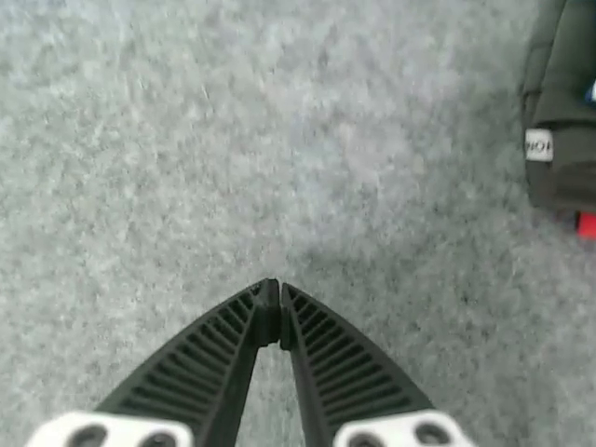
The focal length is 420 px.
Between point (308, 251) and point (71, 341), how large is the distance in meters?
0.090

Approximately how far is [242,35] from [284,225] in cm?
8.2

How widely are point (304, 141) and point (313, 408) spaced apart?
0.339ft

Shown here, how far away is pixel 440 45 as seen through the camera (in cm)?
16.6

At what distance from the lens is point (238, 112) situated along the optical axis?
0.165 metres

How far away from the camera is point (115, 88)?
17.0 centimetres

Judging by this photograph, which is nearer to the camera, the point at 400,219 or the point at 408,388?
the point at 408,388

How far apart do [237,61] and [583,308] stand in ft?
0.511

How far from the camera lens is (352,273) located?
0.488ft

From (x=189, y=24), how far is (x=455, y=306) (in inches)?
6.00

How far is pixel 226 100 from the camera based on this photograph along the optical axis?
16.7cm

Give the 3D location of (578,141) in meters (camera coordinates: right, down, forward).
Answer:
(0.081, -0.025, 0.125)

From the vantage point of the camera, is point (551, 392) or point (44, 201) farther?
point (44, 201)

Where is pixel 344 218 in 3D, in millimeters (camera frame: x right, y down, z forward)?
(13, -2, 153)

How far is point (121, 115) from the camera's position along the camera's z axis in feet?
0.551

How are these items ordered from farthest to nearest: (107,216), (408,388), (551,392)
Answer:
1. (107,216)
2. (551,392)
3. (408,388)

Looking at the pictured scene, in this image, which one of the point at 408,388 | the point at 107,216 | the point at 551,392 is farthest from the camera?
the point at 107,216

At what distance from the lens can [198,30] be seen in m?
0.174

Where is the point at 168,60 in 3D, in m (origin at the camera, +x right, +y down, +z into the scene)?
(-0.057, -0.066, 0.172)

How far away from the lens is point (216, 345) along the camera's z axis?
9.9 centimetres

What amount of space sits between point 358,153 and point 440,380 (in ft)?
0.277

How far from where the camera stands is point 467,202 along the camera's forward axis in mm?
152

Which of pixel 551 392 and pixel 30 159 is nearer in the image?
pixel 551 392
